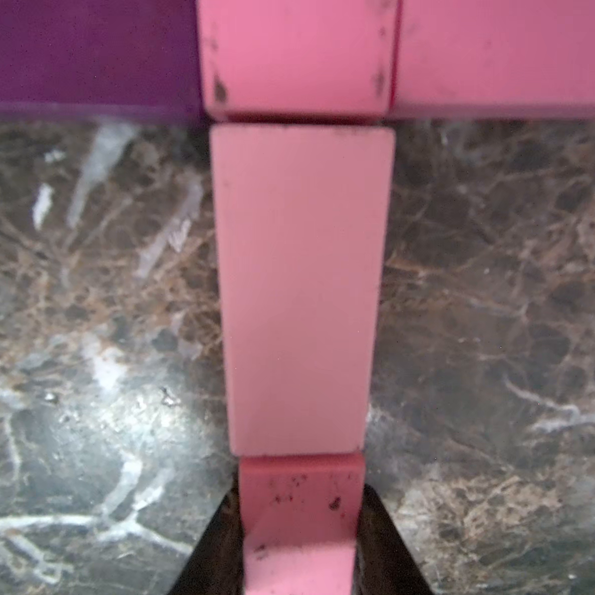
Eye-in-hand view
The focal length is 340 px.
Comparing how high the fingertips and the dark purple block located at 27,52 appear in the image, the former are lower.
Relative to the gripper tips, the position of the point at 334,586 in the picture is lower.
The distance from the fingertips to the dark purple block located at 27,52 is 105 mm.
